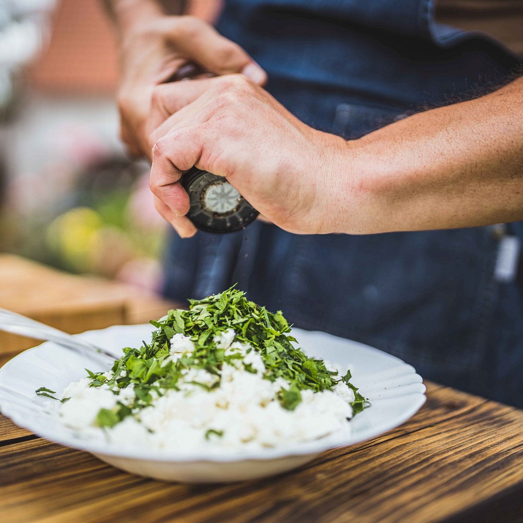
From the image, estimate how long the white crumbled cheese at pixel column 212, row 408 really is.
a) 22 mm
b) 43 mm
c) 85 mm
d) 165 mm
d
